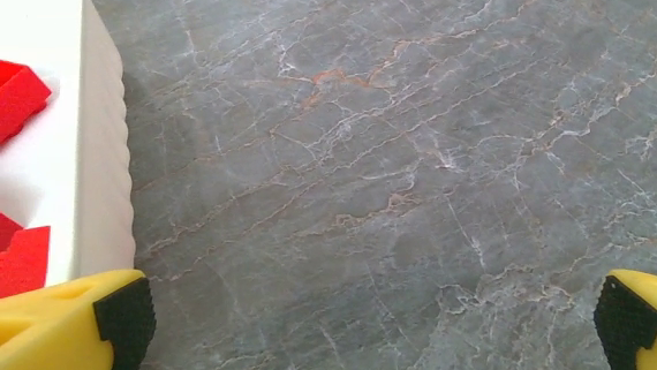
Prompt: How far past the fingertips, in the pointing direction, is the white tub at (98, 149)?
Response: Roughly 6.8 centimetres

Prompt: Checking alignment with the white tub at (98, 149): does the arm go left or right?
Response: Left

